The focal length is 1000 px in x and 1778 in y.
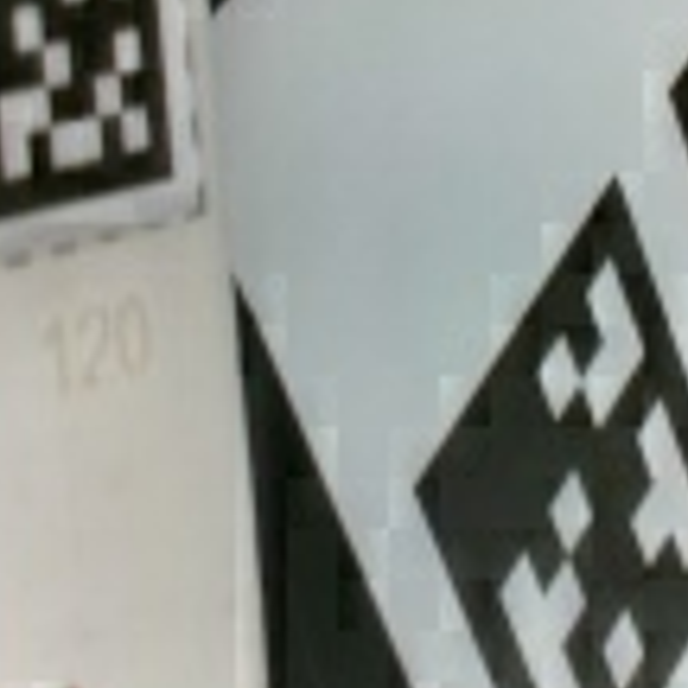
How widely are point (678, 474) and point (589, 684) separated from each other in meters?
0.027

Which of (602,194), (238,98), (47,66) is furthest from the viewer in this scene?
(602,194)

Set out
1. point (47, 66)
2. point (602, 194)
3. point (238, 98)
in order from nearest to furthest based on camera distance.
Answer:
point (47, 66), point (238, 98), point (602, 194)

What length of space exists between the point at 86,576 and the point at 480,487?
0.070m

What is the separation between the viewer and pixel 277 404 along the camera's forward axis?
6.02 inches

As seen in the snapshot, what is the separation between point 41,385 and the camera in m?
0.114

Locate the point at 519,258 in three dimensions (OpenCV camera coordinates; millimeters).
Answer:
(29, -8, 165)

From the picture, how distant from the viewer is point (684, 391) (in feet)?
0.580

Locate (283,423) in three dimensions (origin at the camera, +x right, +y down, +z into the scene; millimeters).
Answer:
(-9, 7, 153)

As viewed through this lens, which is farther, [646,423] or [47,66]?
[646,423]

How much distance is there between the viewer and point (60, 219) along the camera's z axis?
0.374 feet

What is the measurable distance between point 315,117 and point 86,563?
55 mm

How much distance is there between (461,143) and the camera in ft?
0.529

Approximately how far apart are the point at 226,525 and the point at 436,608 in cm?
5.2

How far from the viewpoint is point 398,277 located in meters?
0.158

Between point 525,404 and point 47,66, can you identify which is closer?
point 47,66

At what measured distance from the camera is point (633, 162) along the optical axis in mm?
172

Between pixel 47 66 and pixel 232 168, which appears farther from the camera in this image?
pixel 232 168

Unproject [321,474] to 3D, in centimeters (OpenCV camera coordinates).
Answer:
(-0.3, 1.1, 15.6)

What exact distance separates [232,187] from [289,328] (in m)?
0.015

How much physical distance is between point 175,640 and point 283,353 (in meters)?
0.040

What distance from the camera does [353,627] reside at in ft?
0.518

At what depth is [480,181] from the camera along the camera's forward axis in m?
0.163
